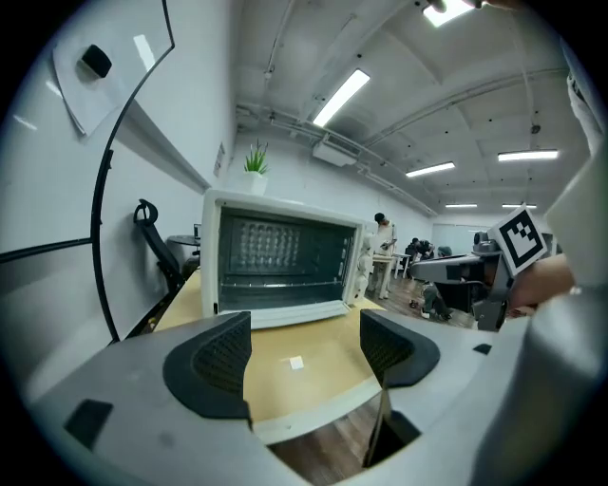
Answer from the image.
**Would you say the oven @ (280, 261) is behind the point at (227, 146), depth-wise, from the camera's view? (Y/N)**
N.

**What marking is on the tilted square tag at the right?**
It has a black-and-white blocky pattern, like a fiducial marker.

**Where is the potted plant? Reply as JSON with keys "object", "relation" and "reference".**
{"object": "potted plant", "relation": "on", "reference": "toaster oven"}

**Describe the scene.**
A gripper with two dark-padded fingers faces a white toaster oven on a light wood-coloured table. Behind it is a large white room with ceiling strip lights, a dark office chair on the left and people in the background. A black-and-white square tag is visible on equipment at the right.

